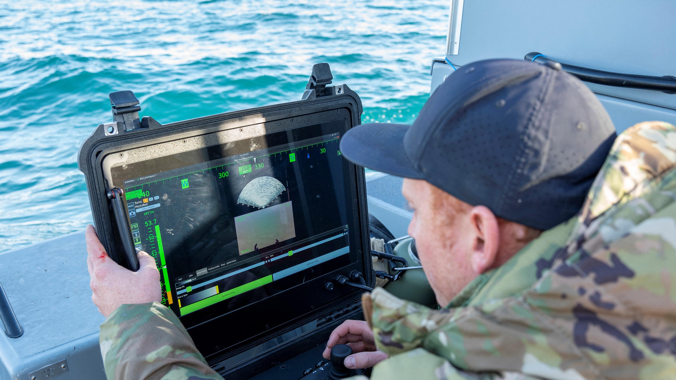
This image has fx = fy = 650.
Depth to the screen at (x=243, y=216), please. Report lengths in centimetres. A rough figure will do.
100 centimetres
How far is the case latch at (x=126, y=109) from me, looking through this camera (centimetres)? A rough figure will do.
89 centimetres
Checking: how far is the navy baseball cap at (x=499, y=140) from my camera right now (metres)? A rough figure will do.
0.68 metres
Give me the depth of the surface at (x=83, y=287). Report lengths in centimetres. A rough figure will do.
114 centimetres
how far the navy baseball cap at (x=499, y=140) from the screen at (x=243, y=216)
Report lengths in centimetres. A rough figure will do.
47 centimetres
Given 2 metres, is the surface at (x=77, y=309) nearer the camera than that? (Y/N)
Y
